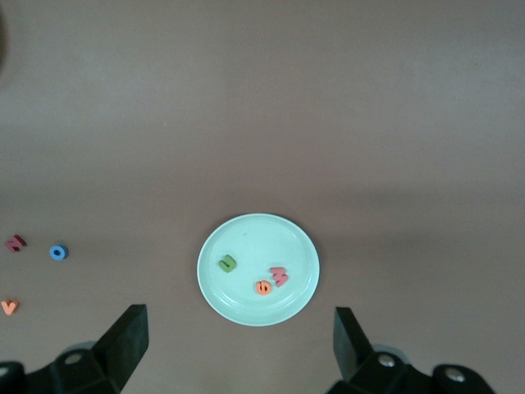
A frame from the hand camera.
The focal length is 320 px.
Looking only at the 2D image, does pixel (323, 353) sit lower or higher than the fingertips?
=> In the 2D image, pixel (323, 353) appears lower than the fingertips.
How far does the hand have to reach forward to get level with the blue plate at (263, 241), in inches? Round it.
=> Looks like 14 in.
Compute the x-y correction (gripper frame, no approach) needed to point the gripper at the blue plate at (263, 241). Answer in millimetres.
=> Move the gripper 13 mm to the right and 53 mm down.
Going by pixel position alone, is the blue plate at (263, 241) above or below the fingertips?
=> The blue plate at (263, 241) appears above the fingertips in the image.
